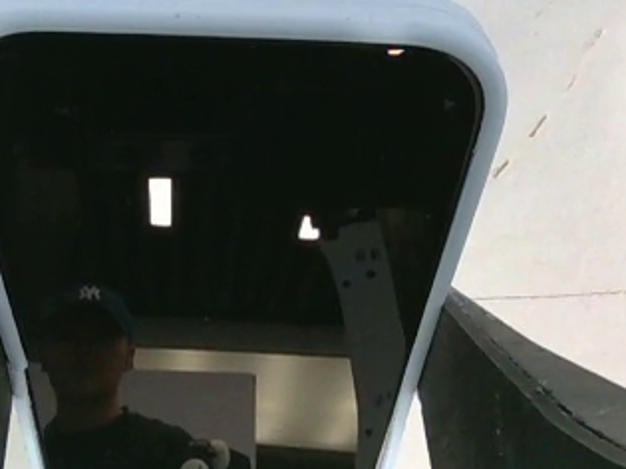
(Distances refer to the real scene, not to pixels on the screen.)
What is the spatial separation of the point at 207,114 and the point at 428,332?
57mm

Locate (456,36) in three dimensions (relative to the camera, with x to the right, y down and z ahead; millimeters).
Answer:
(17, -24, 96)

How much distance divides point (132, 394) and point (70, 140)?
0.055 m

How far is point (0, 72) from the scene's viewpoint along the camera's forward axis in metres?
0.092

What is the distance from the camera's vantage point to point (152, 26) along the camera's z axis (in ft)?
0.298

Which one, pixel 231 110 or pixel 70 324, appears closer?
pixel 231 110

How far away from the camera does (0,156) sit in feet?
0.328

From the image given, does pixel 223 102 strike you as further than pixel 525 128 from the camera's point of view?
No

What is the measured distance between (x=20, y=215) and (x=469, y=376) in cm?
6.8

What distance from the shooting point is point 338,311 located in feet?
0.416

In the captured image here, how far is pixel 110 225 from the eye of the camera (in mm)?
111

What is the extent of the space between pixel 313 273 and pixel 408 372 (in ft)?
0.096

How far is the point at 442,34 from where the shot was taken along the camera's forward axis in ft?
0.312

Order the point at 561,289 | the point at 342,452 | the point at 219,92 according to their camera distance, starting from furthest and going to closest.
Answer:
the point at 561,289, the point at 342,452, the point at 219,92

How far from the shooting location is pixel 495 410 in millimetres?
105

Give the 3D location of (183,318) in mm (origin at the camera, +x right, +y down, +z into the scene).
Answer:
(-21, 14, 126)

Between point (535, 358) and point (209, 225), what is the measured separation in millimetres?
48

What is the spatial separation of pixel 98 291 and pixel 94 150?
0.090 ft

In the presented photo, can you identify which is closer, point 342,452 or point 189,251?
point 189,251

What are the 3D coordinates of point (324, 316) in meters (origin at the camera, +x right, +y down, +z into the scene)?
(0.002, 0.013, 0.127)

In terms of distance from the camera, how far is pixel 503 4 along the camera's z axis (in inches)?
5.83

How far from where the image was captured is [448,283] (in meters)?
0.124

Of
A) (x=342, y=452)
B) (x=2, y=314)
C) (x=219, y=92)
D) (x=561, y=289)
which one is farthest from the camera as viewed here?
(x=561, y=289)
